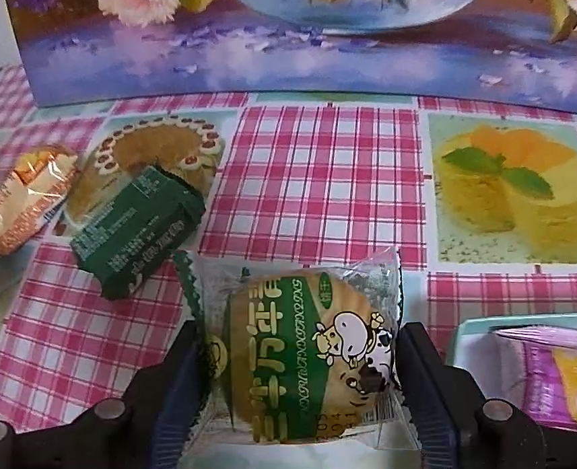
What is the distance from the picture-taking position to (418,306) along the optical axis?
7.56 inches

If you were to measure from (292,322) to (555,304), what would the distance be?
15.3 centimetres

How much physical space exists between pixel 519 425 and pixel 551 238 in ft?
0.556

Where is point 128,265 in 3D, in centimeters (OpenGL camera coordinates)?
(-8.4, -1.7, -20.5)

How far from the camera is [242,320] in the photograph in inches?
4.24

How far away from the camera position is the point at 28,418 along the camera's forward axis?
18.3cm

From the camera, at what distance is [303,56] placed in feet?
0.890

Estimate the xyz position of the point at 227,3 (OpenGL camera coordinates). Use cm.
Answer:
(-4.3, 16.0, -25.4)

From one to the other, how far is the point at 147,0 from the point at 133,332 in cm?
23.4

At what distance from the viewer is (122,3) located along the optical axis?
264mm

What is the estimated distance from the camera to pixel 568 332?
5.72 inches

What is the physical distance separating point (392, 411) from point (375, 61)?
9.12 inches

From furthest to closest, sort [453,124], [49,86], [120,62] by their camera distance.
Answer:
[49,86]
[120,62]
[453,124]

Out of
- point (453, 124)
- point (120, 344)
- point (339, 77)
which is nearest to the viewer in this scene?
point (120, 344)

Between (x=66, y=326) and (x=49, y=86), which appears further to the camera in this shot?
(x=49, y=86)

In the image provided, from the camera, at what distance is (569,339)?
5.57 inches

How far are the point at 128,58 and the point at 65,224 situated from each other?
14.4 centimetres

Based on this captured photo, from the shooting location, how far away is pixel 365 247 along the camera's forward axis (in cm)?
21.4

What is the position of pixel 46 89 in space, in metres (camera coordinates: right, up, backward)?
(-0.234, 0.137, -0.332)

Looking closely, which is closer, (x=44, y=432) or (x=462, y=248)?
(x=44, y=432)

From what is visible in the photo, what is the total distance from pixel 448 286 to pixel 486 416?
0.132 m

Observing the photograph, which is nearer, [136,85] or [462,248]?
[462,248]

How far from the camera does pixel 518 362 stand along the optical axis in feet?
0.454
